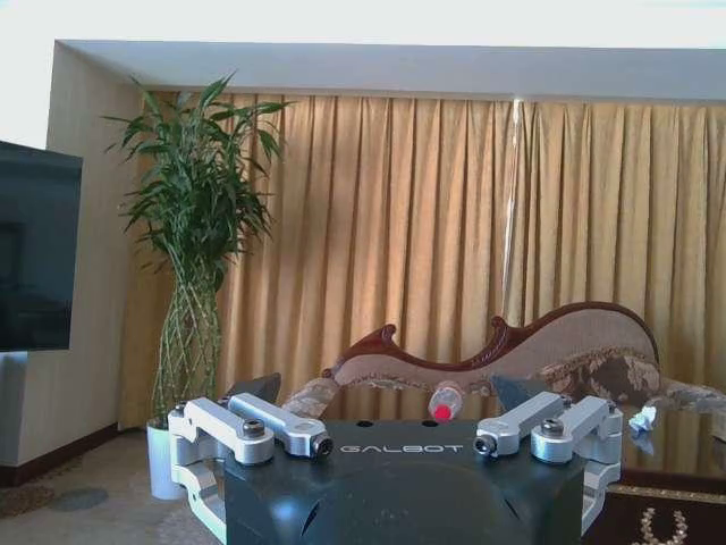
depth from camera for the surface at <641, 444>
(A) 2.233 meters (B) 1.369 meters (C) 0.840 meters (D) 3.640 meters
C
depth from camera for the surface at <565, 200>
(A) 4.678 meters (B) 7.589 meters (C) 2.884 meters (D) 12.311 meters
C
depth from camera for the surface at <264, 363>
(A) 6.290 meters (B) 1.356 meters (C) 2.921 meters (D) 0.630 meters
C
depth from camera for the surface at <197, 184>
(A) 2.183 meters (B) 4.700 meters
A
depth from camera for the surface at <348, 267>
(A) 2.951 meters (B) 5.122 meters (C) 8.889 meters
A
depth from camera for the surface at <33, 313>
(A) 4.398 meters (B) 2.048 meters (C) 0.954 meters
B
